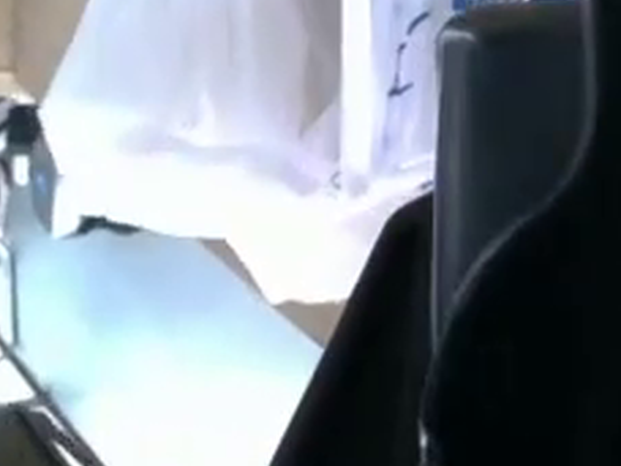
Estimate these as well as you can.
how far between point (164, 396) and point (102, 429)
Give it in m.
0.39
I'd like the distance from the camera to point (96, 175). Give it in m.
0.36
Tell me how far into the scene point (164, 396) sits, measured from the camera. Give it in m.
2.26
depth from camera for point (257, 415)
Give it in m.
1.93
